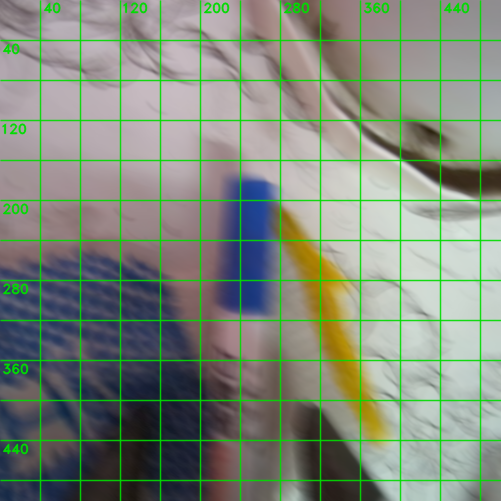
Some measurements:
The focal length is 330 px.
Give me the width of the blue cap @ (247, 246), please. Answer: Approximately 0.5 inches.
